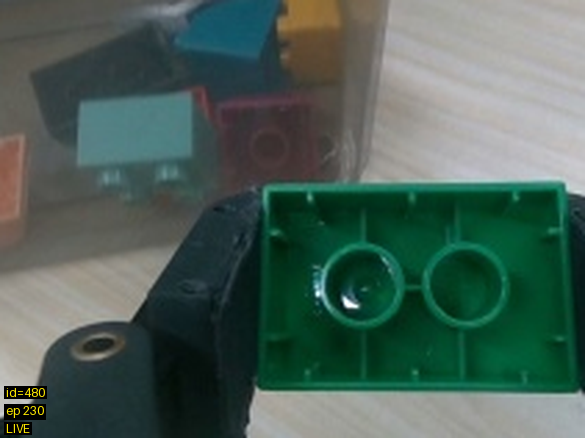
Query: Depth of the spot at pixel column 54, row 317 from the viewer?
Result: Roughly 21.3 cm.
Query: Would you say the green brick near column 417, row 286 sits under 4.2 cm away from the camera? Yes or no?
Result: No.
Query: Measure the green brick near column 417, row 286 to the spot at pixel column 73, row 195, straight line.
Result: Roughly 12.4 cm.
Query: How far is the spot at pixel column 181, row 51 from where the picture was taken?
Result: Roughly 12.8 cm.
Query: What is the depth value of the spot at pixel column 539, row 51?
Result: Roughly 23.9 cm.
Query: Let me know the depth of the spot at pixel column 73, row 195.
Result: Roughly 18.0 cm.
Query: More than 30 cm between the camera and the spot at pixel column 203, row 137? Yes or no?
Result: No.
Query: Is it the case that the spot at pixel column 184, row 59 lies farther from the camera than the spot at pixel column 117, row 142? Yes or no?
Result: No.
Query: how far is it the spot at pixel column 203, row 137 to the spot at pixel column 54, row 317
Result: Roughly 9.4 cm.
